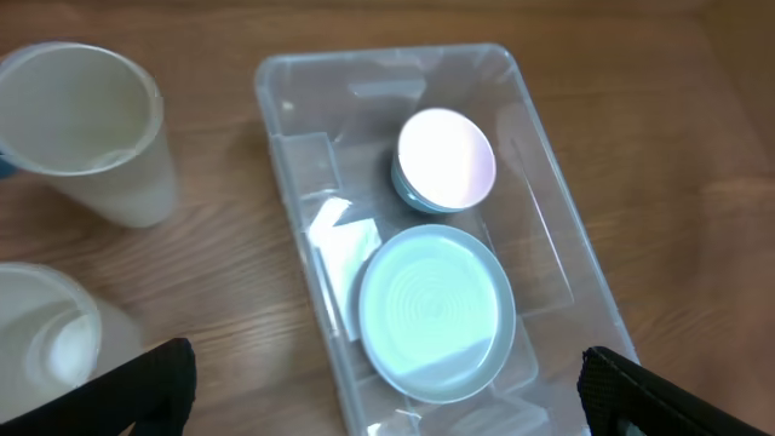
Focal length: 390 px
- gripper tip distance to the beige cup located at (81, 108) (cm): 32.0
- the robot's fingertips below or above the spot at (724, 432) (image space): above
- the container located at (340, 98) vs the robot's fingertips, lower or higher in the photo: higher
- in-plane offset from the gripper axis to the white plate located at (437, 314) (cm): 5.5 to the right and 21.9 down
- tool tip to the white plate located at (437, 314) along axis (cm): 28.1
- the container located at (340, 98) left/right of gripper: left
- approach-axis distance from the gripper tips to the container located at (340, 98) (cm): 34.2
